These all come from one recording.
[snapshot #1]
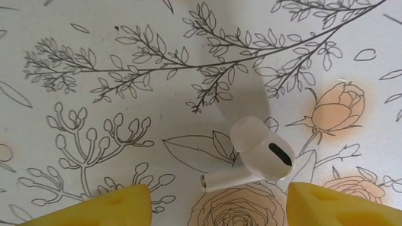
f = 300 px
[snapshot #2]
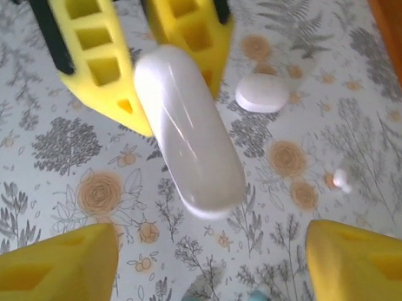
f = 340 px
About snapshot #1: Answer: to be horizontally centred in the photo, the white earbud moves left.
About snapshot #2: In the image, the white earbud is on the right.
